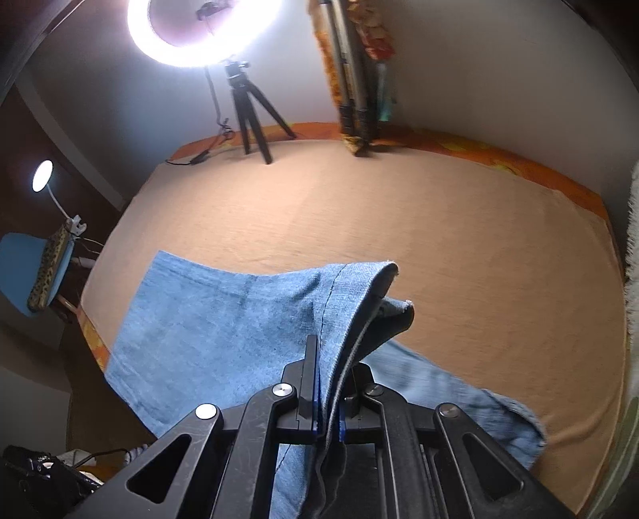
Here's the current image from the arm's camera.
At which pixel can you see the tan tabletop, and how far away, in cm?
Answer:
<439, 240>, 30.5 centimetres
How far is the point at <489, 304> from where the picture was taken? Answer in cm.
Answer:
I'd estimate 24.6 centimetres.
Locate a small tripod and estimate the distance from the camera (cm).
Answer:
<252, 117>, 37.6 centimetres
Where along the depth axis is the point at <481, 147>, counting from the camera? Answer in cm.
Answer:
Close to 36.8 centimetres.
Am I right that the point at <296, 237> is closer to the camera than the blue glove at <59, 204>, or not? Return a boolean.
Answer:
The camera can't see the blue glove from here.
